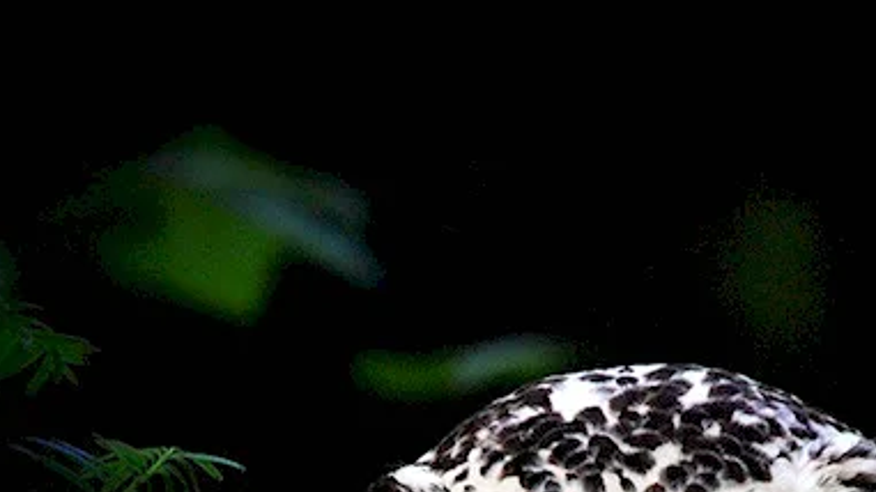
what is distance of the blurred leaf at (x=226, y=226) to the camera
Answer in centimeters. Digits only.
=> 71.6
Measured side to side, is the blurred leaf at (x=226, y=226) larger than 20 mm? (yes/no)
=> yes
